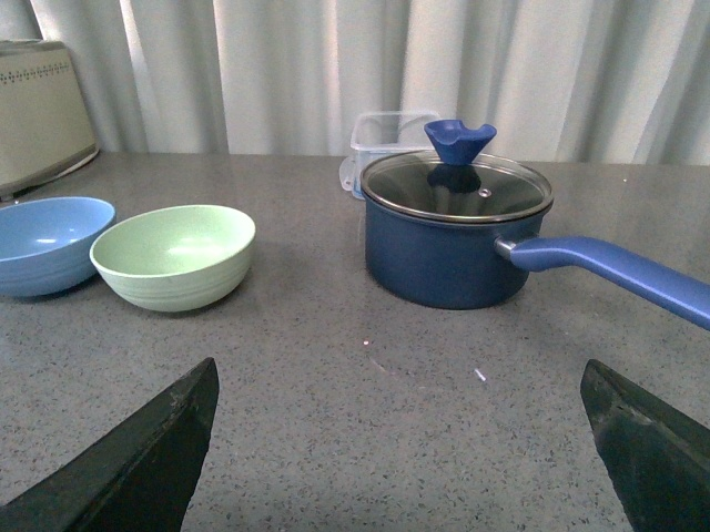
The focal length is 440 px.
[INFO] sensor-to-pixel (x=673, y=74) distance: 67.6 centimetres
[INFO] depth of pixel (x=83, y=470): 6.5 centimetres
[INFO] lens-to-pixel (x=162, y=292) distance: 33.5 centimetres
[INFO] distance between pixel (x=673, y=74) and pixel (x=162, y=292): 79.1 centimetres
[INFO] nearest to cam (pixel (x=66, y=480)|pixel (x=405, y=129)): pixel (x=66, y=480)
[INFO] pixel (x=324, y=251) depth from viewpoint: 47.3 centimetres
